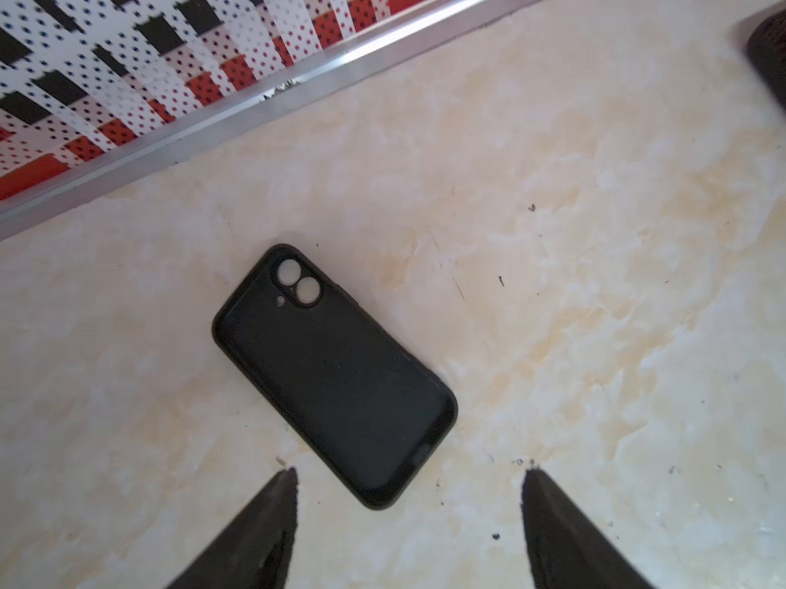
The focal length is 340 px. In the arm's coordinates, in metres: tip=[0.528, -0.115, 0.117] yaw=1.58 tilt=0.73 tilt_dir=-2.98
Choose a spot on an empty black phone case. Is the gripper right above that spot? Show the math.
Empty black phone case: at (332, 373)
Going straight down, the gripper lands at: (428, 441)
Error right in the image: about -0.057 m
Error up in the image: about 0.037 m
Image right, in the arm's axes = (cos(yaw), sin(yaw)) = (cos(1.58), sin(1.58)) = (-0.009, 1.000)
Image up, in the arm's axes = (-sin(yaw), cos(yaw)) = (-1.000, -0.009)
Move = error right * image right + error up * image up = -0.057 * (-0.009, 1.000) + 0.037 * (-1.000, -0.009) = (-0.036, -0.057) m
New position = tip + move = (0.528, -0.115) + (-0.036, -0.057) = (0.492, -0.172) m
Length of the move = sqrt((-0.036)^2 + (-0.057)^2) = 0.067 m
Lined up (within 0.02 m)? 0.067 >= 0.02, so no
